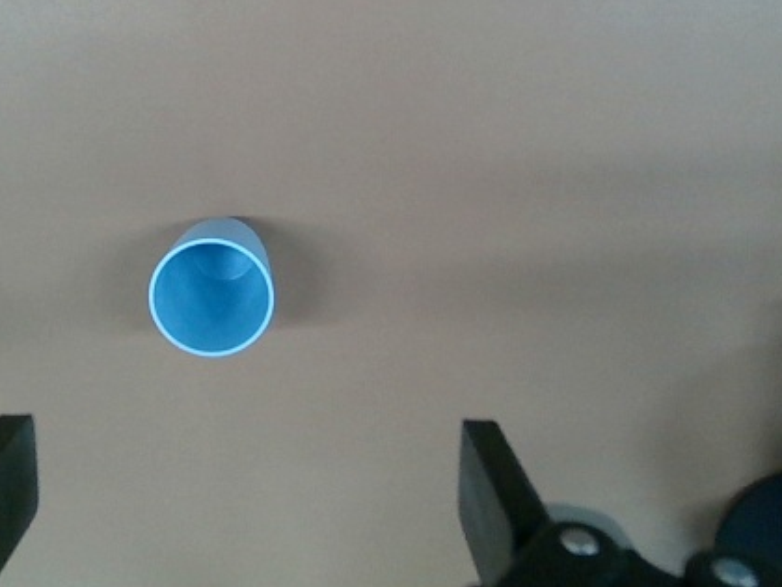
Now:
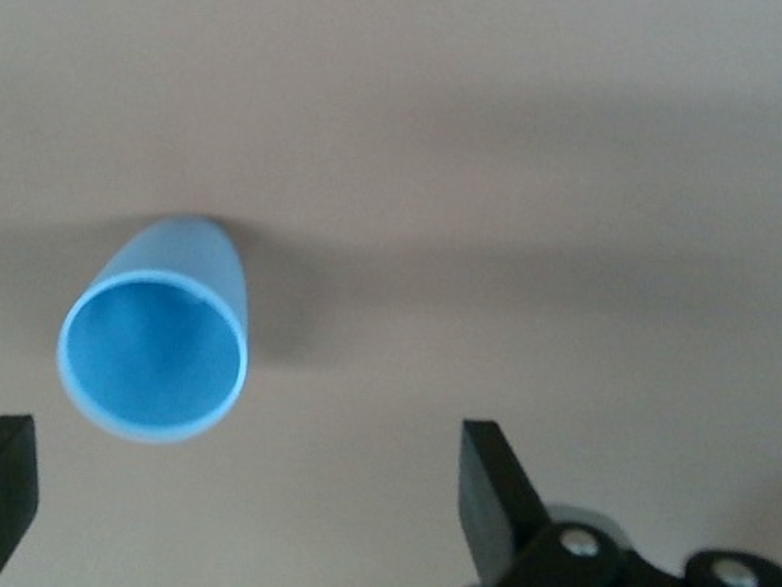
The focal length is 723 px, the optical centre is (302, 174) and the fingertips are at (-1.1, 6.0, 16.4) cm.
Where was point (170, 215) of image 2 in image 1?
[213, 218]
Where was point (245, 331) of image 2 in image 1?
[273, 286]
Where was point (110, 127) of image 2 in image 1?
[165, 159]
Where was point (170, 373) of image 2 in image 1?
[221, 319]
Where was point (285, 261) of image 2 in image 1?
[298, 246]
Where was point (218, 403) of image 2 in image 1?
[255, 329]
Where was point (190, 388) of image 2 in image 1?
[237, 322]
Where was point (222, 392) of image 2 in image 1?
[258, 322]
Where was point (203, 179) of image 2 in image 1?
[235, 191]
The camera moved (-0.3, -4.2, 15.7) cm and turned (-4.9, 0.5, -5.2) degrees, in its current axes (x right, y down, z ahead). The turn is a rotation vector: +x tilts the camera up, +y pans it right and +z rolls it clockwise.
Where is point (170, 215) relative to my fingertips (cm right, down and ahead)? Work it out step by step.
Same point in image 1: (213, 218)
Lens distortion: small
With the camera's turn undone = (213, 218) rotated by (4.9, -0.5, 5.2) degrees = (206, 148)
Disparity in y = 148 - 215 = -67 px
Pixels from centre = 148 - 174 = -26 px
Depth = (focal length * move down - pixels from centre * move ahead) / disparity = (723 * (-4.2) - (-26) * 15.7) / (-67) = (-3036.6 - (-408.2)) / (-67) = -2628.4 / (-67) = 39.2 cm
Right of the camera = (x - centre x) * depth / focal length = (170 - 302) * 39.2 / 723 = -7.2 cm
Down from the camera = (y - centre y) * depth / focal length = (215 - 174) * 39.2 / 723 = 2.2 cm
Offset = (right, down, depth) - fingertips = (-7.2, 2.2, 39.2) - (-1.1, 6.0, 16.4) = (-6.1, -3.8, 22.8) cm
Between the fingers? no
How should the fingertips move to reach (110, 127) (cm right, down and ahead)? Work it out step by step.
Same point in image 1: (165, 159)
Lens distortion: small
With the camera's turn undone = (165, 159) rotated by (4.9, -0.5, 5.2) degrees = (162, 84)
Disparity in x = 162 - 110 = 52 px
Pixels from centre = 162 - 302 = -140 px
Depth = (focal length * move right - pixels from centre * move ahead) / disparity = (723 * (-0.3) - (-140) * 15.7) / 52 = (-216.9 - (-2198)) / 52 = 1981.1 / 52 = 38.1 cm
Right of the camera = (x - centre x) * depth / focal length = (110 - 302) * 38.1 / 723 = -10.1 cm
Down from the camera = (y - centre y) * depth / focal length = (127 - 174) * 38.1 / 723 = -2.5 cm
Offset = (right, down, depth) - fingertips = (-10.1, -2.5, 38.1) - (-1.1, 6.0, 16.4) = (-9.0, -8.5, 21.7) cm
Between the fingers? no
